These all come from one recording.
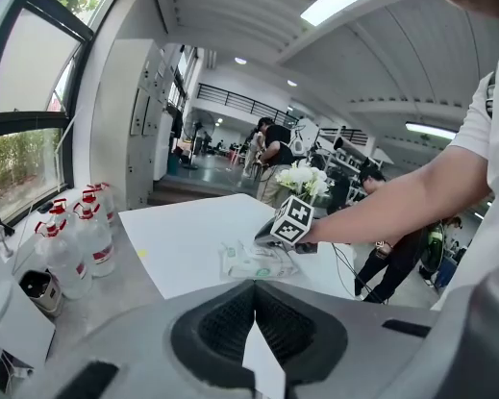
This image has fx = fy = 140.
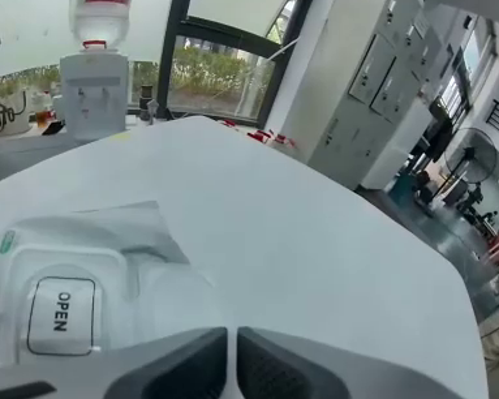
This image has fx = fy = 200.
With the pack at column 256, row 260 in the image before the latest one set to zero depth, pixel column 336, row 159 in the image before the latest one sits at 7.7 ft.
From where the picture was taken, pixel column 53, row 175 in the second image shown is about 0.6 ft away.
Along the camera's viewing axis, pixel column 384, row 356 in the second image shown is 0.5 ft out.
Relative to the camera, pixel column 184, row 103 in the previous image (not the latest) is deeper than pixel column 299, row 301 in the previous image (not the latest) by 16.7 ft.
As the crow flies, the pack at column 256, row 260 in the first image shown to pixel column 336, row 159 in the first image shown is 10.2 ft.
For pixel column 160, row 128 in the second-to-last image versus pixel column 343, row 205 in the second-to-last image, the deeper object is pixel column 343, row 205 in the second-to-last image.
